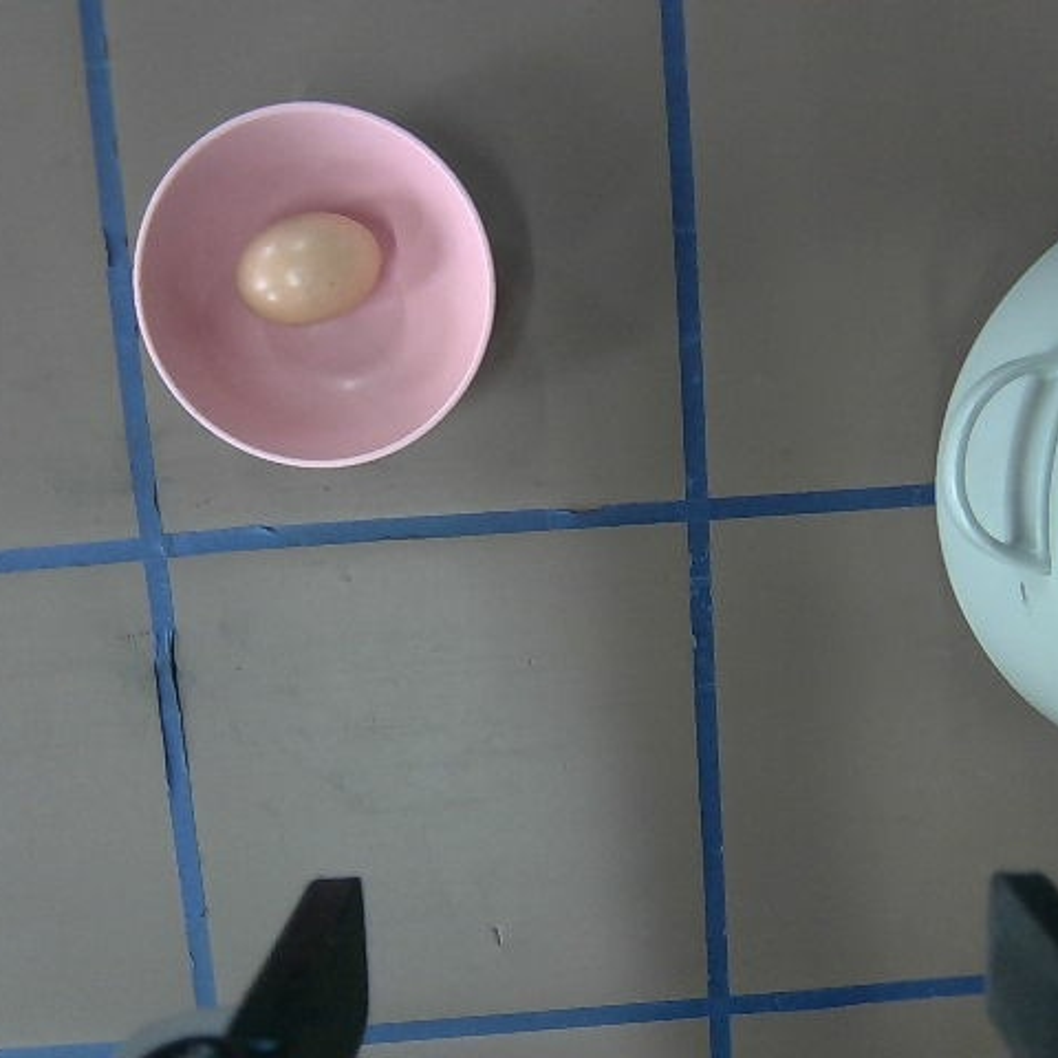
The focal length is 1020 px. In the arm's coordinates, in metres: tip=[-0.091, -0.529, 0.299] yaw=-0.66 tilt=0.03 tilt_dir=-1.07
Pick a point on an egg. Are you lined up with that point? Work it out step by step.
Egg: pixel (311, 265)
Going straight down, the gripper lands at: (600, 582)
Error right in the image ≈ -0.115 m
Error up in the image ≈ 0.136 m
Image right, in the arm's axes = (cos(yaw), sin(yaw)) = (cos(-0.66), sin(-0.66)) = (0.790, -0.613)
Image up, in the arm's axes = (-sin(yaw), cos(yaw)) = (0.613, 0.790)
Move = error right * image right + error up * image up = -0.115 * (0.790, -0.613) + 0.136 * (0.613, 0.790) = (-0.007, 0.178) m
Goal = tip + move = (-0.091, -0.529) + (-0.007, 0.178) = (-0.098, -0.351) m
Length of the move = sqrt((-0.007)^2 + 0.178^2) = 0.178 m
Lined up (within 0.02 m)? 0.178 >= 0.02, so no
